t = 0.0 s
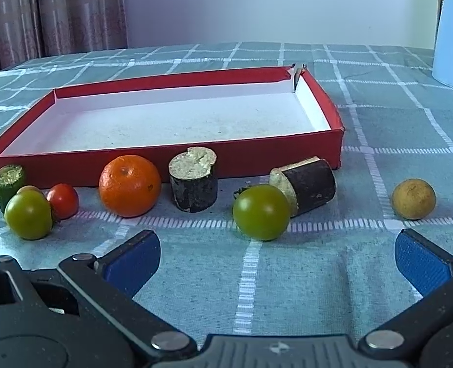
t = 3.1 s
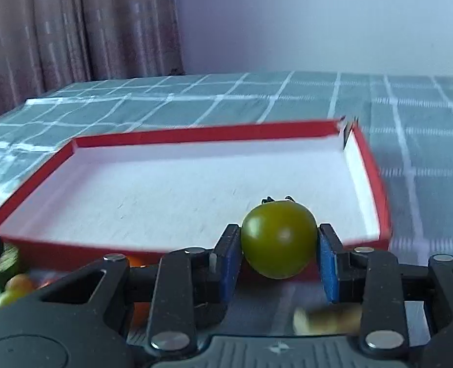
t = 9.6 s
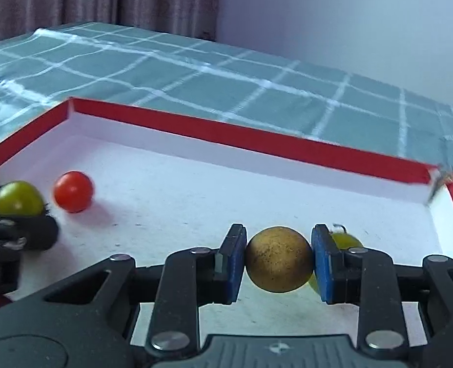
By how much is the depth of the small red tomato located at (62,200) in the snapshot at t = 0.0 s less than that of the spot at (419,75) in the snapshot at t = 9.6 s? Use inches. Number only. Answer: 26.9
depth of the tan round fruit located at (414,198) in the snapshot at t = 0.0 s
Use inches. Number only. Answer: 8.5
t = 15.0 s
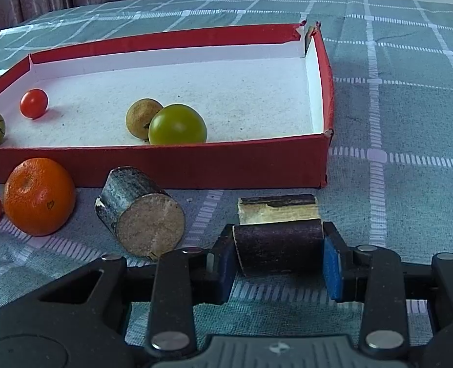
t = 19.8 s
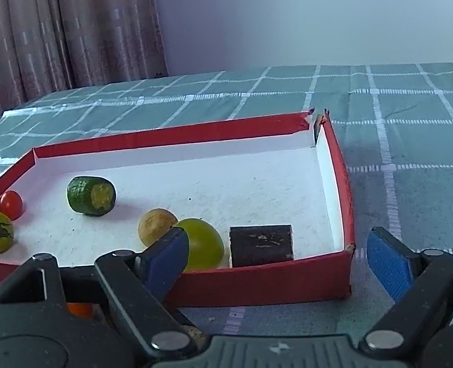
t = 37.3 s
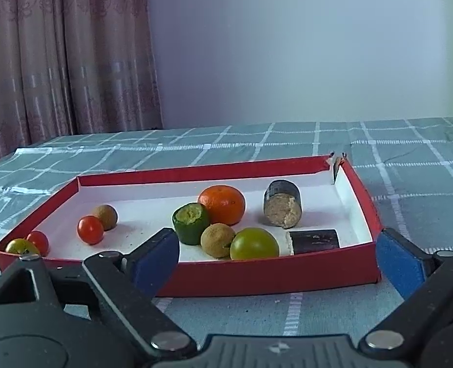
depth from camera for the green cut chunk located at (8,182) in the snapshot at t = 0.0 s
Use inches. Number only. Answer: 10.1
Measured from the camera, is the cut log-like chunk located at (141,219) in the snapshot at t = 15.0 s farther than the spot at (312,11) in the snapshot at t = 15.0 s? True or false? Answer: False
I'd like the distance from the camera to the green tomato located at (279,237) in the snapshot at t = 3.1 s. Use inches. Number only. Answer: 5.2
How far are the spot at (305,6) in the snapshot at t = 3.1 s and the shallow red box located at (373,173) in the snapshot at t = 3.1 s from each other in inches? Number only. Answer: 40.0
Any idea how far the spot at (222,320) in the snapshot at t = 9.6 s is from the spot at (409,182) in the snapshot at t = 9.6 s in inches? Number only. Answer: 7.1
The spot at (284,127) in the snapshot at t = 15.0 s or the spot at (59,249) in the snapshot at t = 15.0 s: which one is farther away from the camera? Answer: spot at (284,127) in the snapshot at t = 15.0 s
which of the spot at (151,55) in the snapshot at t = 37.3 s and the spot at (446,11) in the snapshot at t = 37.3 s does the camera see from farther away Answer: spot at (151,55) in the snapshot at t = 37.3 s
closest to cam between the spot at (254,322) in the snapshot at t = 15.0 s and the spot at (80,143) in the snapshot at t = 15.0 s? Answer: spot at (254,322) in the snapshot at t = 15.0 s
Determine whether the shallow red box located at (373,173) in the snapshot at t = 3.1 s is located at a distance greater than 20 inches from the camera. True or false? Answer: False
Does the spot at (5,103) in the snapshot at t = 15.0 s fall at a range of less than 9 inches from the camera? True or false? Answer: False
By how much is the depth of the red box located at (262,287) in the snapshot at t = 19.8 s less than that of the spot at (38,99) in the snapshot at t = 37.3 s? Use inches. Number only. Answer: 32.9
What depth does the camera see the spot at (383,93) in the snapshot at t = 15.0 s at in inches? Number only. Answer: 10.7
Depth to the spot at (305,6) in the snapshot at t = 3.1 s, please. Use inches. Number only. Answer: 43.1
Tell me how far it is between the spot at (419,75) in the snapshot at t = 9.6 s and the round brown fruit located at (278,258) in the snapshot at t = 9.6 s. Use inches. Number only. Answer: 40.6
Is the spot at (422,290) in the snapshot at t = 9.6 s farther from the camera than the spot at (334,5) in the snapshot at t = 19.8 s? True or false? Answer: False
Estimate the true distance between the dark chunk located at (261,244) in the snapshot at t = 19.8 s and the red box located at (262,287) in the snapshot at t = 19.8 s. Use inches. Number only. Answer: 0.9
